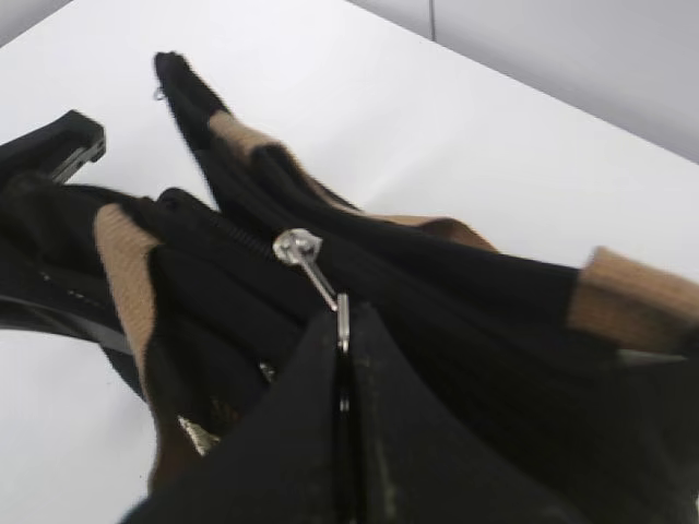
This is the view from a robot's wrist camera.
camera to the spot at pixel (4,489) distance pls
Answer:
34.0 centimetres
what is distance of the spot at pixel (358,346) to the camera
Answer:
10.0 centimetres
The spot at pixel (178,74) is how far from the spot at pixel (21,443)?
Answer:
29.0 centimetres
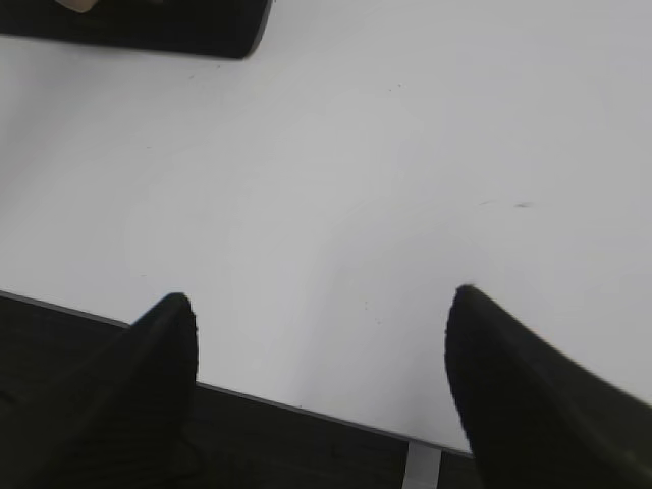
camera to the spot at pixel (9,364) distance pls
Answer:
100.3 centimetres
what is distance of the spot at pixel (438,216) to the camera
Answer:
35.1 centimetres
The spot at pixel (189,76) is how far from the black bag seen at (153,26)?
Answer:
5.4 centimetres
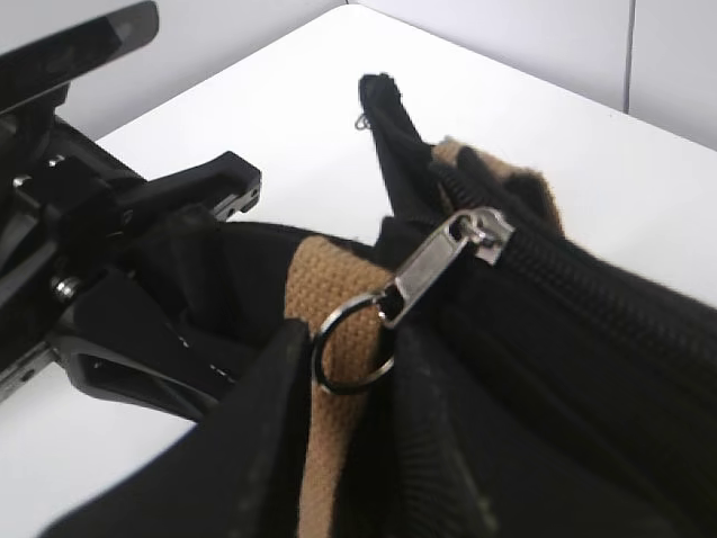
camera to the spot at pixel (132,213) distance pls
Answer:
18.9 centimetres
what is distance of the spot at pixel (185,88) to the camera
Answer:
61.3 centimetres
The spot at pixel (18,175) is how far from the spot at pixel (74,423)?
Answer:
24.5 centimetres
